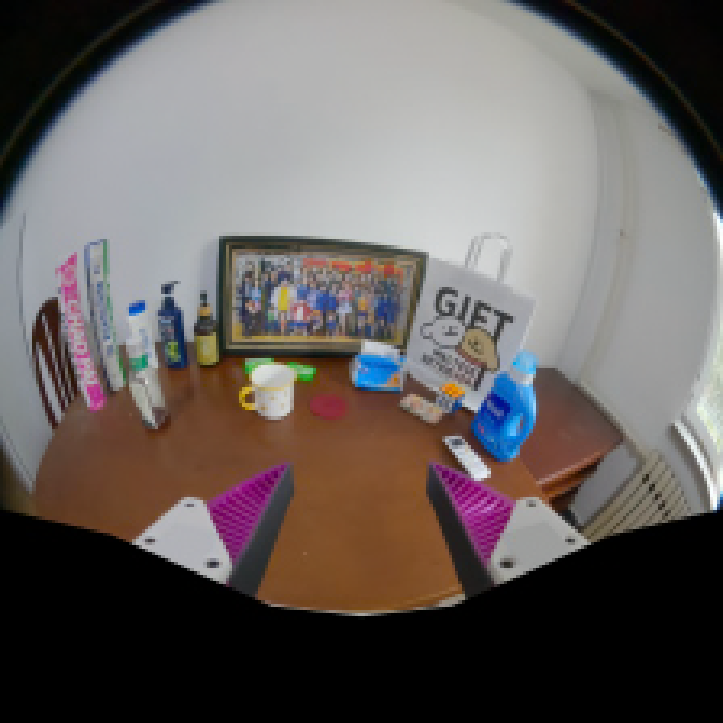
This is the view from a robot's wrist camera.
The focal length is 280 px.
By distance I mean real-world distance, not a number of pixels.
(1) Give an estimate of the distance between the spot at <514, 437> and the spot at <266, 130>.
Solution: around 1.000 metres
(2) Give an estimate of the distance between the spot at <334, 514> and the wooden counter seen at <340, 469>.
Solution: around 0.099 metres
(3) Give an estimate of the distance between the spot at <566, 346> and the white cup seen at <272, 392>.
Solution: around 1.359 metres
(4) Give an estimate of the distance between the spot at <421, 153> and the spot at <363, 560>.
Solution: around 0.993 metres
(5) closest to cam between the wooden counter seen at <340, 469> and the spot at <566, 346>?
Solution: the wooden counter seen at <340, 469>
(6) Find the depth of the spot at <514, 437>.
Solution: around 0.537 metres
